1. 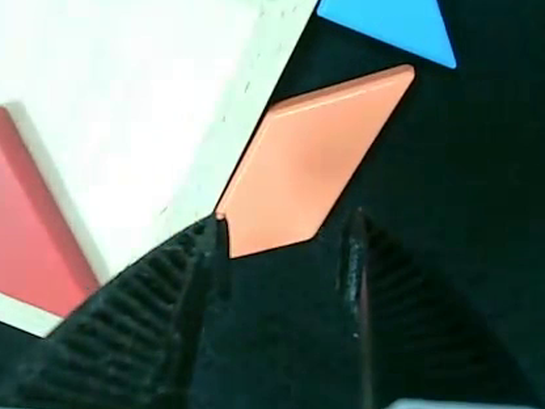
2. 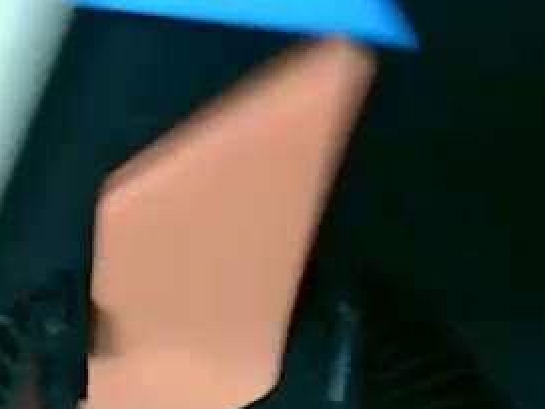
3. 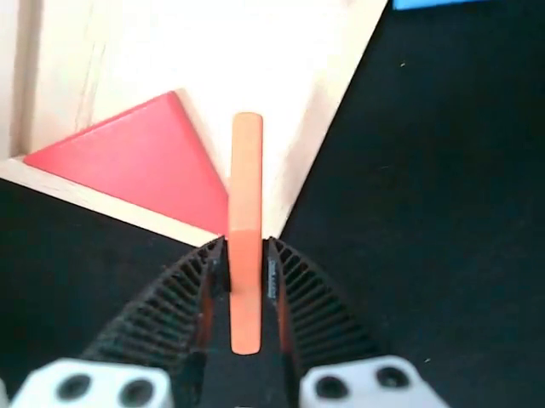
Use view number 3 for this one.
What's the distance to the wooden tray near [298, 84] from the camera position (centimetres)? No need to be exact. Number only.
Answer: 14
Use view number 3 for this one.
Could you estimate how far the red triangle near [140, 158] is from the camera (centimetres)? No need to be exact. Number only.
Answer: 15
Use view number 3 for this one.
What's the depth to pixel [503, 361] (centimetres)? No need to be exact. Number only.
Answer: 20
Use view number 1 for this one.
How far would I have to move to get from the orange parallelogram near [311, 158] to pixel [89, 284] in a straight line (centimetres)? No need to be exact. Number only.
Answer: 7
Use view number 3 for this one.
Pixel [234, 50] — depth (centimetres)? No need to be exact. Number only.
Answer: 14
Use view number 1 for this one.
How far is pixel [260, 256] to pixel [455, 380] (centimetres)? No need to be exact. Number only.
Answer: 8
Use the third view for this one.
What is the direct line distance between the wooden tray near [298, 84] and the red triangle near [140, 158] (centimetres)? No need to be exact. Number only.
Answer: 7
